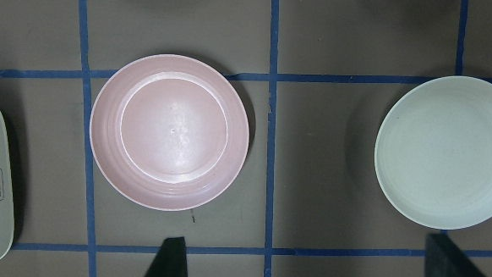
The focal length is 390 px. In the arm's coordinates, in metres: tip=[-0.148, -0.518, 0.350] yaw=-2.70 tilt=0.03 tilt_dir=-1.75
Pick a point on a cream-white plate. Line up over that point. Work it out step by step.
Cream-white plate: at (451, 156)
Where the gripper would land: (279, 123)
Gap right in the image ≈ 0.228 m
Gap up in the image ≈ -0.048 m
Image right, in the arm's axes = (cos(yaw), sin(yaw)) = (cos(-2.70), sin(-2.70)) = (-0.904, -0.427)
Image up, in the arm's axes = (-sin(yaw), cos(yaw)) = (0.427, -0.904)
Move = gap right · image right + gap up · image up = 0.228 · (-0.904, -0.427) + (-0.048) · (0.427, -0.904) = (-0.227, -0.054) m
Target = tip + move = (-0.148, -0.518) + (-0.227, -0.054) = (-0.375, -0.572) m
Distance to move = √((-0.227)² + (-0.054)²) = 0.233 m
Lined up before the move (within 0.02 m)? 0.233 ≥ 0.02, so no
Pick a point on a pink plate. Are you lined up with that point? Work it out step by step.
Pink plate: at (170, 122)
Where the gripper would land: (279, 123)
Gap right in the image ≈ -0.143 m
Gap up in the image ≈ 0.004 m
Image right, in the arm's axes = (cos(yaw), sin(yaw)) = (cos(-2.70), sin(-2.70)) = (-0.904, -0.427)
Image up, in the arm's axes = (-sin(yaw), cos(yaw)) = (0.427, -0.904)
Move = gap right · image right + gap up · image up = -0.143 · (-0.904, -0.427) + 0.004 · (0.427, -0.904) = (0.131, 0.057) m
Target = tip + move = (-0.148, -0.518) + (0.131, 0.057) = (-0.017, -0.461) m
Distance to move = √(0.131² + 0.057²) = 0.143 m
Lined up (within 0.02 m)? 0.143 ≥ 0.02, so no
